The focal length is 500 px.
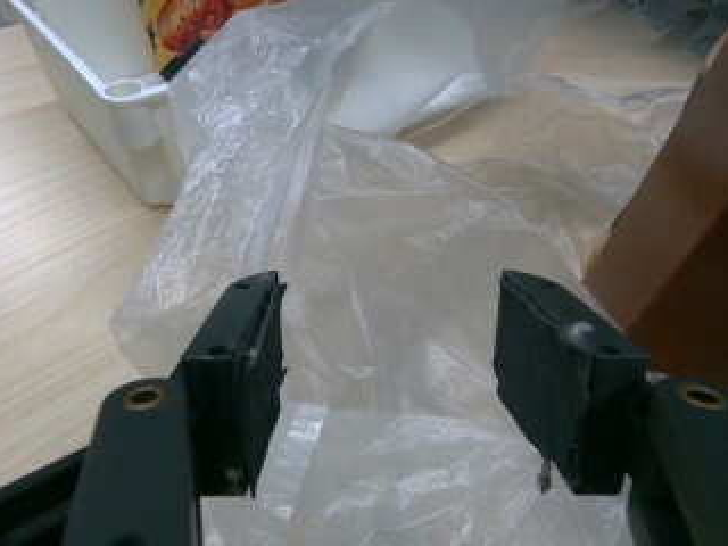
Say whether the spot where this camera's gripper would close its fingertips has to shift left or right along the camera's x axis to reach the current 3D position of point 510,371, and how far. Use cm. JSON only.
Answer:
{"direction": "right", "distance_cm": 2.1}

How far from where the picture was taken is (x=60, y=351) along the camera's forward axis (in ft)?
0.696

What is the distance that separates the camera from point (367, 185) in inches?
5.93

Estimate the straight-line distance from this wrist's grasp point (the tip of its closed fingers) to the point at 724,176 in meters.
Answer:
0.082

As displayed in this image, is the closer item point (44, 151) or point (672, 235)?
point (672, 235)

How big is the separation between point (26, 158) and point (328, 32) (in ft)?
0.825

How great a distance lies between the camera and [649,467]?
6.5cm

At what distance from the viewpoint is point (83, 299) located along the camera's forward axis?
231 millimetres

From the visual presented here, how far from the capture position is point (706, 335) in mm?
138

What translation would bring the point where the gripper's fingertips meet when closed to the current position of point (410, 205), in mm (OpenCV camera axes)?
(8, -28, 42)

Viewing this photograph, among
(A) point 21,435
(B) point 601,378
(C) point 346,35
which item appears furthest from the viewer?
(A) point 21,435

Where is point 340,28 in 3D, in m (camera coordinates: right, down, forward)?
(-0.007, -0.075, 0.150)

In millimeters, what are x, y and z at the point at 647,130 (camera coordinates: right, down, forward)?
(143, -72, 253)

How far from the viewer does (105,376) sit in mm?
206

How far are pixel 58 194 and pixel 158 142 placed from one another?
0.318ft

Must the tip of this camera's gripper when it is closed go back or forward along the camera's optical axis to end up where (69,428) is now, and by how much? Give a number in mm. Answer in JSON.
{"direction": "forward", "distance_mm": 76}

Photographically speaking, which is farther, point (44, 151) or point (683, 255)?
point (44, 151)

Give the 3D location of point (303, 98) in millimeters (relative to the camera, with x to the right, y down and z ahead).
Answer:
(-16, -45, 127)

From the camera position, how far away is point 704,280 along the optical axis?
12.7cm

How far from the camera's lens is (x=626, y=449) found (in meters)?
0.071

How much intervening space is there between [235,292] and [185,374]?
0.90 inches

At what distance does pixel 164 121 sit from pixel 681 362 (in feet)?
0.718

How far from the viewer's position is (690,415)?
0.060 metres

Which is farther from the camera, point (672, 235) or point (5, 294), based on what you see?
point (5, 294)

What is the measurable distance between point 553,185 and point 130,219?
243mm

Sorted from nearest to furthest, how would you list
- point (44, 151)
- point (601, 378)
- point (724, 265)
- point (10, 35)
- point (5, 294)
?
point (601, 378) → point (724, 265) → point (5, 294) → point (44, 151) → point (10, 35)
